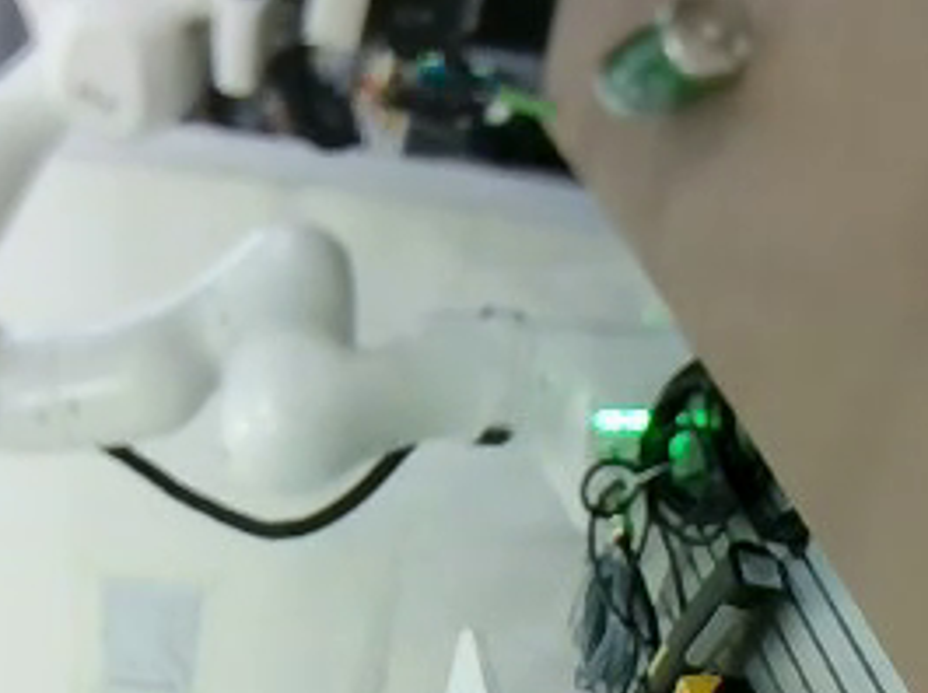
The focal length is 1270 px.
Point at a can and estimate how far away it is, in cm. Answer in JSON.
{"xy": [677, 61], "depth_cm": 69.6}
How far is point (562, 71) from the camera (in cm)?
111.3
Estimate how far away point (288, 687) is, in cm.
230.2
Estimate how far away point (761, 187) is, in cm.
65.0
